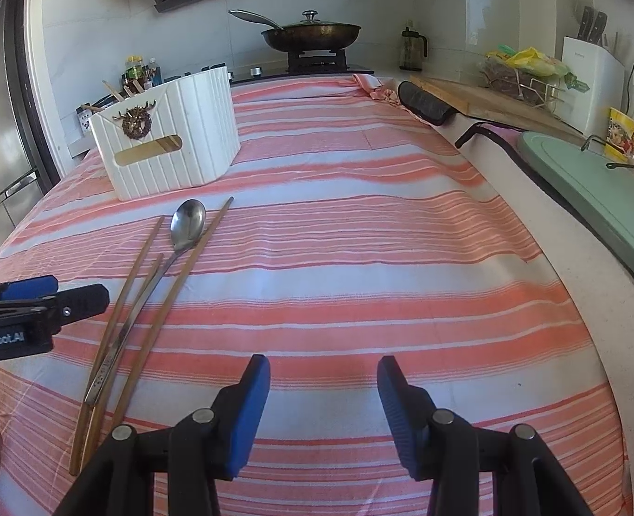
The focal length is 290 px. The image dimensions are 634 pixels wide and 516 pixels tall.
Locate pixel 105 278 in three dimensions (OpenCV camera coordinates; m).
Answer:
(-0.178, 0.012, 0.193)

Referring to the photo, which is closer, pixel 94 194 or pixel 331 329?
pixel 331 329

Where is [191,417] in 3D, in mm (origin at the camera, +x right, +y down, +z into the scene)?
(-38, 46, 69)

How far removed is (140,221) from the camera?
0.829 feet

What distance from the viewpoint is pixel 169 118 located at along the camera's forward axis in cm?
23.7

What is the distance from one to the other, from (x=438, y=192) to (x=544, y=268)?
4.57 inches

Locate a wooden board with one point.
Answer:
[489,99]

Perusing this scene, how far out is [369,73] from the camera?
25.58 inches

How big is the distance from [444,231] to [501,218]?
58 millimetres

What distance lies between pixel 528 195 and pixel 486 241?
5.5 centimetres

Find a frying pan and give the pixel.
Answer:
(311, 34)

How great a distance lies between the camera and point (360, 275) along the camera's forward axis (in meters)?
0.175

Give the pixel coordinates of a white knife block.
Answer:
(592, 71)

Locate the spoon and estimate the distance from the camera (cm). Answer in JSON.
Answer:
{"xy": [188, 229], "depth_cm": 21.0}

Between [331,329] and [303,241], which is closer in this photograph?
[331,329]

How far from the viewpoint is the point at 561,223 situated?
0.136m

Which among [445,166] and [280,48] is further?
[280,48]

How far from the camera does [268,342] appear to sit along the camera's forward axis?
14.4 centimetres

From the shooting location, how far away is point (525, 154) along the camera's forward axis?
0.550ft

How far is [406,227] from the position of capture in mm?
207

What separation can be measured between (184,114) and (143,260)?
0.150 meters

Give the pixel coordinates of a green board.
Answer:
[605, 187]
